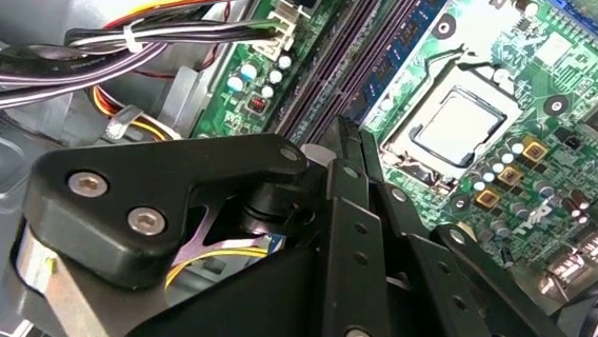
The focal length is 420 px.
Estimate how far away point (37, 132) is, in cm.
18.8
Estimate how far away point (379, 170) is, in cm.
14.6
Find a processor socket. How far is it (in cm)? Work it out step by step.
Position in the image: (461, 113)
Endpoints: (422, 165), (487, 78)
Apparent size = √((487 - 422)² + (165 - 78)²) = 109 px
Actual size ≈ 5.6 cm
Distance = focal length × actual size / apparent size = 420 × 5.6 / 109 = 21.6 cm
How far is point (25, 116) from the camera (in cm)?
18.4
